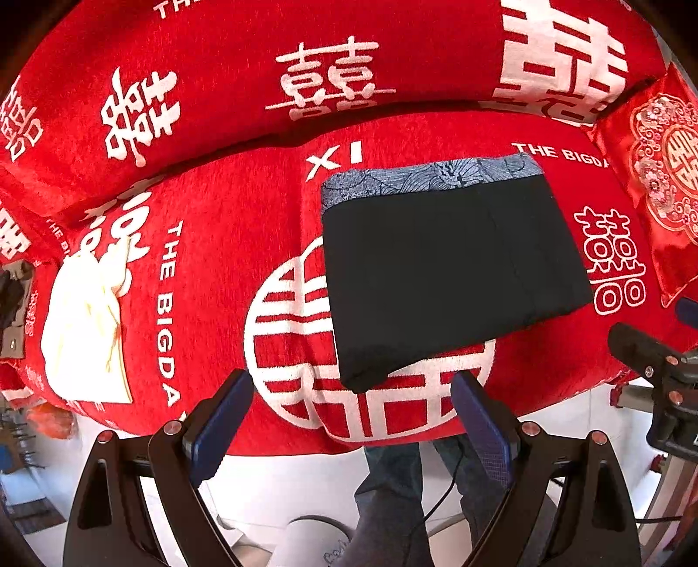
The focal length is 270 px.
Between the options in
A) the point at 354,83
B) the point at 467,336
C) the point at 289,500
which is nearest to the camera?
the point at 467,336

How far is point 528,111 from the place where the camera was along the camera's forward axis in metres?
0.362

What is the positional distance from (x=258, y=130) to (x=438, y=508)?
1118mm

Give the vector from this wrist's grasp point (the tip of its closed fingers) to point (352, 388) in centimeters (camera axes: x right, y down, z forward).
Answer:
(0.1, 5.1, 11.3)

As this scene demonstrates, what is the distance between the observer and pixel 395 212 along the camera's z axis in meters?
0.249

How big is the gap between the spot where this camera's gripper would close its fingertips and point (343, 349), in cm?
11.1

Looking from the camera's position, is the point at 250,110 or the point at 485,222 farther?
the point at 250,110

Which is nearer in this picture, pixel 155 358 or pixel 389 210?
pixel 389 210

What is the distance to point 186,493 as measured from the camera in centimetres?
4.6

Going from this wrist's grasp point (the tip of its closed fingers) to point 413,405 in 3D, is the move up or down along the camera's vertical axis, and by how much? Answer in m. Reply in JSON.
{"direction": "down", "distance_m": 0.094}

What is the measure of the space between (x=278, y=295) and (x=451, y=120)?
0.401 meters

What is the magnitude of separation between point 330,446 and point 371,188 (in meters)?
0.339

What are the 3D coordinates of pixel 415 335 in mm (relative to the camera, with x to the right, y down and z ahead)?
(56, 33, 230)

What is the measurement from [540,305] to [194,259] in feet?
1.464

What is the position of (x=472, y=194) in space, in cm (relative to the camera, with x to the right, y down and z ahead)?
(12.8, -10.9, 25.0)

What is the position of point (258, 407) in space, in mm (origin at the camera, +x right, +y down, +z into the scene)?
(-120, 141, 313)

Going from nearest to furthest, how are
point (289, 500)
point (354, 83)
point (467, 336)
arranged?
point (467, 336)
point (354, 83)
point (289, 500)

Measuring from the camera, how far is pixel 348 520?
2.212ft

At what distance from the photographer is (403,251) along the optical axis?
0.242 meters

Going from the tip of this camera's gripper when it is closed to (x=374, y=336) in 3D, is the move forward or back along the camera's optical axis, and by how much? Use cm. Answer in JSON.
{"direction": "forward", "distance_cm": 10.4}

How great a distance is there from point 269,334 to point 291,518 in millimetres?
815

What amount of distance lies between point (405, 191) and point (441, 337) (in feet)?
0.484

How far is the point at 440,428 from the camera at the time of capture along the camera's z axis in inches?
12.05

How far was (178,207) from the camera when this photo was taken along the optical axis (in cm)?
38.9

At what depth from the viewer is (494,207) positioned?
240 mm

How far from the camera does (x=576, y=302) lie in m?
0.206

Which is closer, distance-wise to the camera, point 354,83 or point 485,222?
point 485,222
